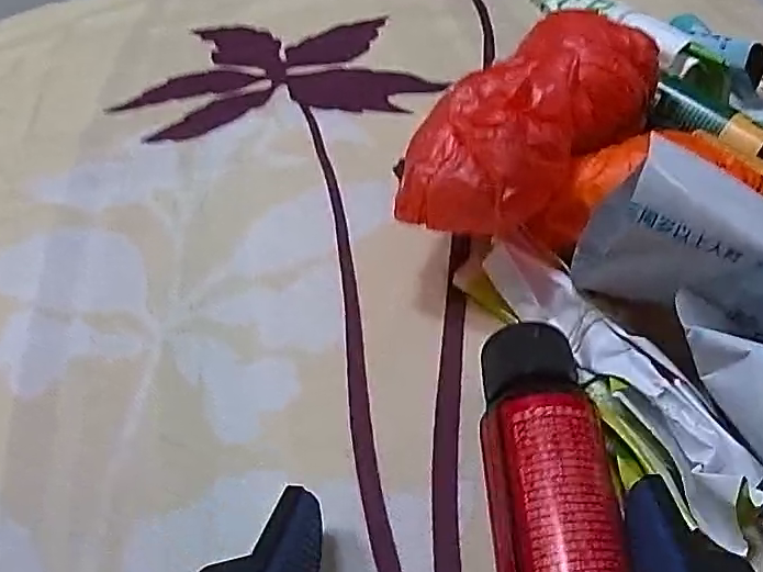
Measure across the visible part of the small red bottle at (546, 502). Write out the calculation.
Physical size ≈ 2.2 cm
Edge pixels: (490, 512), (613, 491)
Apparent size = sqrt((613 - 490)^2 + (512 - 491)^2) = 125 px
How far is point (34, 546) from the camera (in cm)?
11.6
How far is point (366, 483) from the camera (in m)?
0.13
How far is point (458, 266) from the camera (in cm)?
17.8
